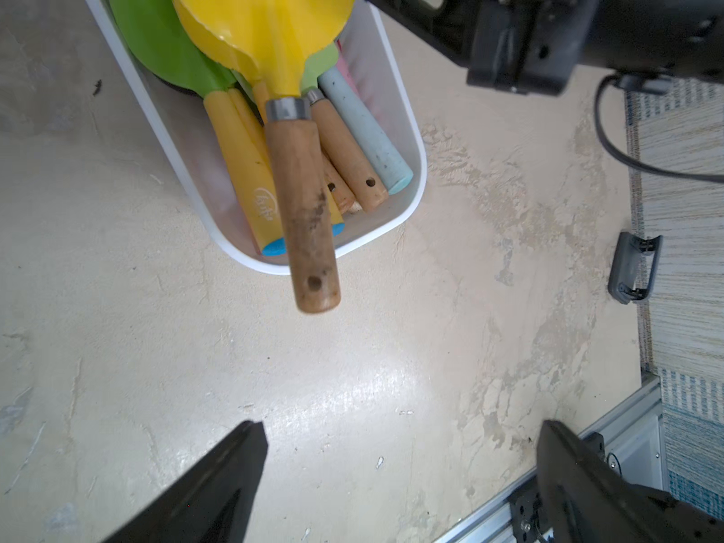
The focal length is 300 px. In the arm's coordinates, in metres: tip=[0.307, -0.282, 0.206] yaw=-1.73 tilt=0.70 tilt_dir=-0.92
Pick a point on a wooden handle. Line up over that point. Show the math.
Wooden handle: at (305, 202)
Going straight down, the gripper lands at: (292, 331)
Gap right in the image ≈ -0.019 m (measured in the arm's xy plane; from this camera angle, the point appears right of the landing spot)
Gap up in the image ≈ 0.076 m
Image right, in the arm's axes = (cos(yaw), sin(yaw)) = (cos(-1.73), sin(-1.73)) = (-0.159, -0.987)
Image up, in the arm's axes = (-sin(yaw), cos(yaw)) = (0.987, -0.159)
Move = gap right × image right + gap up × image up = -0.019 × (-0.159, -0.987) + 0.076 × (0.987, -0.159) = (0.078, 0.007) m
New position = tip + move = (0.307, -0.282) + (0.078, 0.007) = (0.385, -0.275) m
Length of the move = √(0.078² + 0.007²) = 0.078 m
Lined up before moving (within 0.02 m)? 0.078 ≥ 0.02, so no
